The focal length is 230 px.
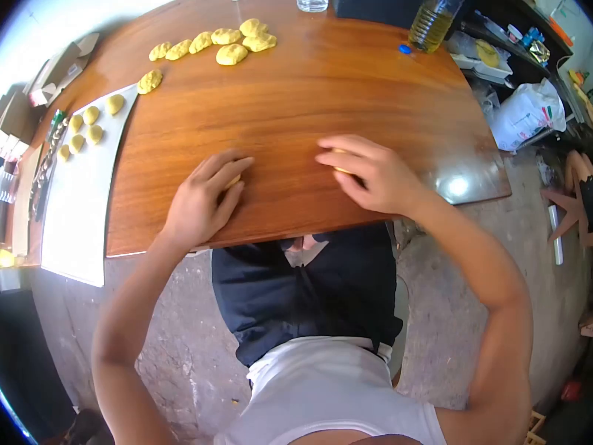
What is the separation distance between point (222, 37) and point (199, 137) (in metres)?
0.26

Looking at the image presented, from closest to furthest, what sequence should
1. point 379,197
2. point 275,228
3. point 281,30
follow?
1. point 379,197
2. point 275,228
3. point 281,30

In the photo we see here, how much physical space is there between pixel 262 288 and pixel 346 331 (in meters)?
0.20

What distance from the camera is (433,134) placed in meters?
0.32

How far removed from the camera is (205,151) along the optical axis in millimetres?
330

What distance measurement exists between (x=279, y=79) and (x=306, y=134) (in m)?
0.13

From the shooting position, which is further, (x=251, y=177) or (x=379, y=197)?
(x=251, y=177)

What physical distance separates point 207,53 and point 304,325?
0.62 m

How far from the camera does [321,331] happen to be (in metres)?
0.43

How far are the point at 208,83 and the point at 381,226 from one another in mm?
485

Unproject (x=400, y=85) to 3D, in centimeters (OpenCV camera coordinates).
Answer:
(19.7, -26.1, 34.5)

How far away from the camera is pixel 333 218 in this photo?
316 millimetres

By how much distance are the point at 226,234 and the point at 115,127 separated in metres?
0.35

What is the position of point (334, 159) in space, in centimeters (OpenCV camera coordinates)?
(5.1, -8.4, 29.5)

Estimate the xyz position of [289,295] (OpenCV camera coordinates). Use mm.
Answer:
(-14, 151, 458)

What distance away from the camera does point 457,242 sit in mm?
255

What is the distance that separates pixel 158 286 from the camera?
0.27 meters

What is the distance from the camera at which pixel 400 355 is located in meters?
0.56

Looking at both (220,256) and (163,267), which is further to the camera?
(220,256)

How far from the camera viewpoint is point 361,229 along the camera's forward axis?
0.51 metres

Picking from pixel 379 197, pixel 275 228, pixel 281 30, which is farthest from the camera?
pixel 281 30

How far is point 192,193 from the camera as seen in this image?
0.870ft

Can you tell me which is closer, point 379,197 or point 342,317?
point 379,197
